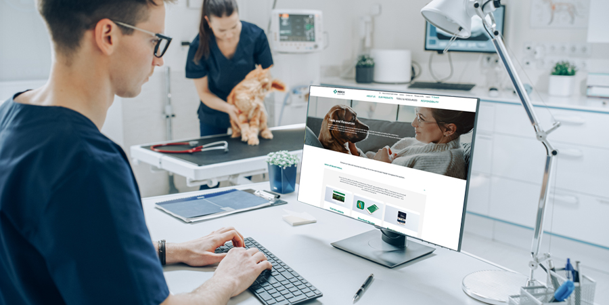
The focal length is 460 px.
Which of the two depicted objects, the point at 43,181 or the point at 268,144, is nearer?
the point at 43,181

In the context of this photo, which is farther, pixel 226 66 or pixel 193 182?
pixel 226 66

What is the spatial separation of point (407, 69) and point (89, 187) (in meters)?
3.61

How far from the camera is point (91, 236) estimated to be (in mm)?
706

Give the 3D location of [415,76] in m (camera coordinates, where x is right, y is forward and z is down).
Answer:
(1.00, 4.18, -0.68)

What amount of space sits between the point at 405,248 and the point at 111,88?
0.83 meters

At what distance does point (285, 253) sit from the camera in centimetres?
123

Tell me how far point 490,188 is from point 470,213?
267mm

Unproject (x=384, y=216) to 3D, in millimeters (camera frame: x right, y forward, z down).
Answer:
(205, 1188, 164)

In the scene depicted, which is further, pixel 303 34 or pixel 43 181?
pixel 303 34

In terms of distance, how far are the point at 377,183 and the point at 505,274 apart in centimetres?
37

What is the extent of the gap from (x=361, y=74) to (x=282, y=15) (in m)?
1.06

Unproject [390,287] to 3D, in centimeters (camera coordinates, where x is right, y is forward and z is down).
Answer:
(19, 106, 31)

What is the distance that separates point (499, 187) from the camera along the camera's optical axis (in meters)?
3.17

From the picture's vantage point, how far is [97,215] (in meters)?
0.71

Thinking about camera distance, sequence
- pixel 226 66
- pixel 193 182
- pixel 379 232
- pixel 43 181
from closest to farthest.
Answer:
pixel 43 181, pixel 379 232, pixel 193 182, pixel 226 66

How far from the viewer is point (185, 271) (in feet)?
3.71

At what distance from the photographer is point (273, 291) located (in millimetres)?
1013

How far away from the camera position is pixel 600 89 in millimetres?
2953

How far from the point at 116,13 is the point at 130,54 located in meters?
0.08

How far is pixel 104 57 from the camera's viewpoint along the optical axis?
2.64ft

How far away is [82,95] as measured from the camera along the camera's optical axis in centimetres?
79

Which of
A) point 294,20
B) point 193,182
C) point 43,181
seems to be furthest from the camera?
point 294,20
